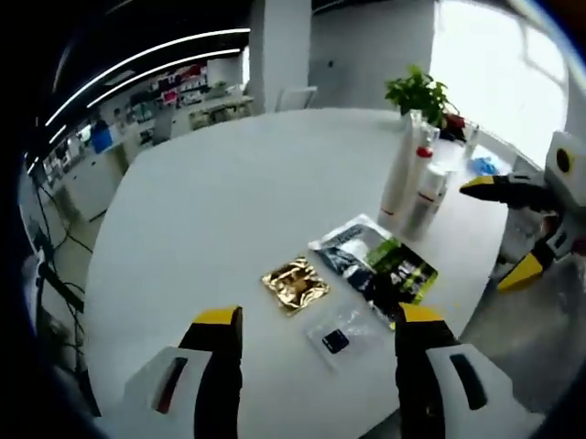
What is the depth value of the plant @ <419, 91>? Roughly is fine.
approximately 68 centimetres
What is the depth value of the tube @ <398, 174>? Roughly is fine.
approximately 23 centimetres
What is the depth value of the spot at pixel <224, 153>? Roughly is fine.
approximately 52 centimetres
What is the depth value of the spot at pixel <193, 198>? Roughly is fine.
approximately 35 centimetres
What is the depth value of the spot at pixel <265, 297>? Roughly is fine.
approximately 21 centimetres
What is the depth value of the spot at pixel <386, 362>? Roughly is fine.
approximately 16 centimetres
